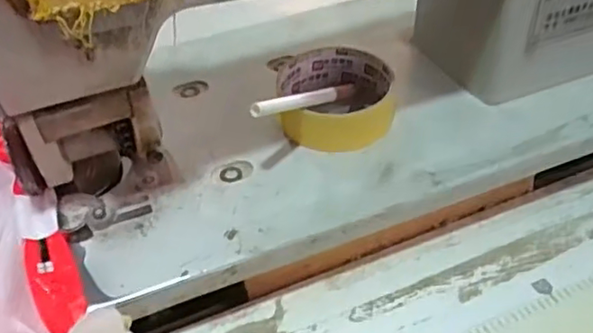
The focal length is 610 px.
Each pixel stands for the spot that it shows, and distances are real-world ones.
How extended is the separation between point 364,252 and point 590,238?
15.2cm

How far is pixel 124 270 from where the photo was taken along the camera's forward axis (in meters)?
0.342

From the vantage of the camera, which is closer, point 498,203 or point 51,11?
point 51,11

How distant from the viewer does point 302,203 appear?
0.372m

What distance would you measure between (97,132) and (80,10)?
120mm

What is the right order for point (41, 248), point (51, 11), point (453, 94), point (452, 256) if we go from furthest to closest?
point (453, 94) → point (452, 256) → point (41, 248) → point (51, 11)

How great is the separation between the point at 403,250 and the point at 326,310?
0.229 feet

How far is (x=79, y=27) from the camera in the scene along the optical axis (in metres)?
0.271

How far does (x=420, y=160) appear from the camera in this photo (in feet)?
1.297

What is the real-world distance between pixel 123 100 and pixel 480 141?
0.227 meters

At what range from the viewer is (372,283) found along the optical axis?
0.391m

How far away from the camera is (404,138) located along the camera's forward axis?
16.25 inches

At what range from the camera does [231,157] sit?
0.405 metres

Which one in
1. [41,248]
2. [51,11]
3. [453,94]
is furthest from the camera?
[453,94]

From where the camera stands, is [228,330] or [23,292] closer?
[23,292]

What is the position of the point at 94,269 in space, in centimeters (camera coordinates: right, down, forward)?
(-11.3, 5.7, 34.2)

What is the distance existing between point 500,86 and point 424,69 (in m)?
0.071

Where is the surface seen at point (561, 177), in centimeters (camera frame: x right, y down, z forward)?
(19.7, 0.8, 45.8)

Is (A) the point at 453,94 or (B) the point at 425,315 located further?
(A) the point at 453,94

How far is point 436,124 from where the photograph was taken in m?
0.421

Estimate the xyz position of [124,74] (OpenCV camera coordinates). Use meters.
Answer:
(-0.089, -0.048, 0.319)

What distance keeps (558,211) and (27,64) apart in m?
0.349

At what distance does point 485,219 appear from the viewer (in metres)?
0.428
